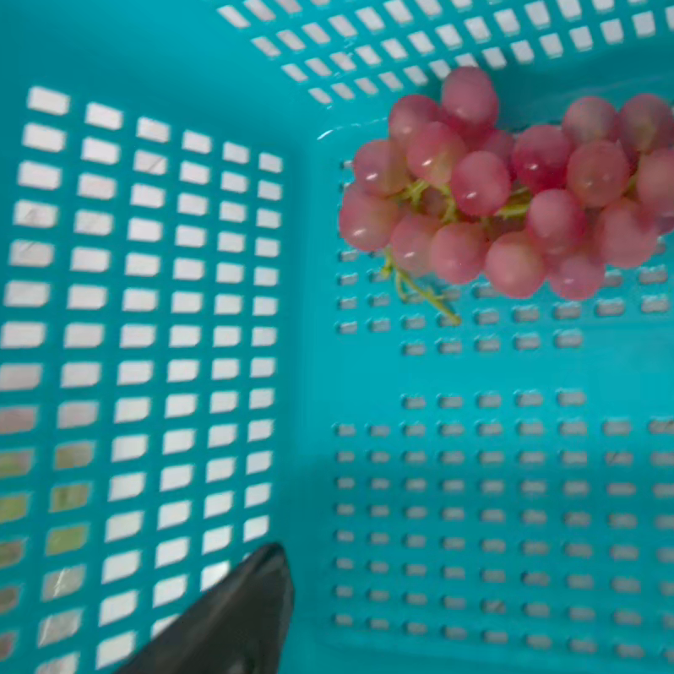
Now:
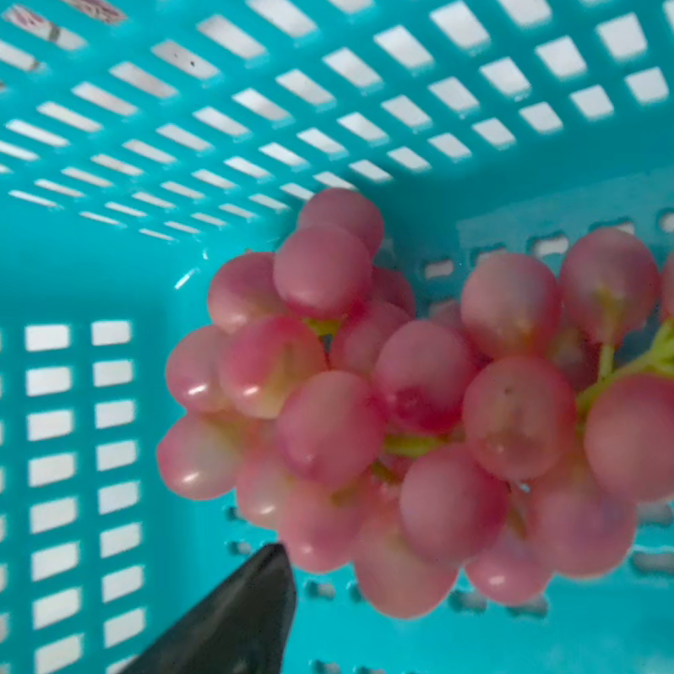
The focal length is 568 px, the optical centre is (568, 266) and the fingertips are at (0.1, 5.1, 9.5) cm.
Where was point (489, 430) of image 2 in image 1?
[583, 174]
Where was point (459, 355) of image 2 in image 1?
[563, 141]
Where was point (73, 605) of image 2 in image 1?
[235, 338]
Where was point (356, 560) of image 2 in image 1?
[482, 269]
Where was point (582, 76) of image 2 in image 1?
[643, 3]
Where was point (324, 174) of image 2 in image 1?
[464, 55]
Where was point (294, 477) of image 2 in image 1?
[449, 218]
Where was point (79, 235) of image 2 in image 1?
[270, 86]
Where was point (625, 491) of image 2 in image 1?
[659, 204]
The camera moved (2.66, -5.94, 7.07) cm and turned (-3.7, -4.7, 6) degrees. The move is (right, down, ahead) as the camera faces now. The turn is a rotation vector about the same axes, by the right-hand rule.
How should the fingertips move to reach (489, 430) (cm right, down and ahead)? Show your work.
Same point in image 1: (583, 174)
Lens distortion: small
Corrected for the turn = (583, 174) rotated by (3.7, 4.7, -6) degrees = (618, 132)
Disparity in y = 132 - 430 = -298 px
Pixels from centre = 132 - 266 = -134 px
Depth = (focal length * move down - pixels from centre * move ahead) / disparity = (568 * (-5.94) - (-134) * 7.07) / (-298) = (-3373.92 - (-947.38)) / (-298) = -2426.54 / (-298) = 8.1 cm
Right of the camera = (x - centre x) * depth / focal length = (489 - 568) * 8.1 / 568 = -1.1 cm
Down from the camera = (y - centre y) * depth / focal length = (430 - 266) * 8.1 / 568 = 2.3 cm
From the fingertips = (right, down, depth) - fingertips = (-1.1, 2.3, 8.1) - (0.1, 5.1, 9.5) = (-1.2, -2.8, -1.4) cm
Between the fingers? no
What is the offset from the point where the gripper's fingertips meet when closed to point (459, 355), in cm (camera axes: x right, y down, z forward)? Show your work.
Same point in image 1: (563, 141)
Lens distortion: small, but non-square pixels can throw off triangulation
Depth by eye: about 10.0 cm
Right of the camera = (x - centre x) * depth / focal length = (459 - 568) * 10.0 / 568 = -1.9 cm
Down from the camera = (y - centre y) * depth / focal length = (355 - 266) * 10.0 / 568 = 1.6 cm
From the fingertips = (right, down, depth) - fingertips = (-1.9, 1.6, 10.0) - (0.1, 5.1, 9.5) = (-2.0, -3.5, 0.5) cm
Between the fingers? no
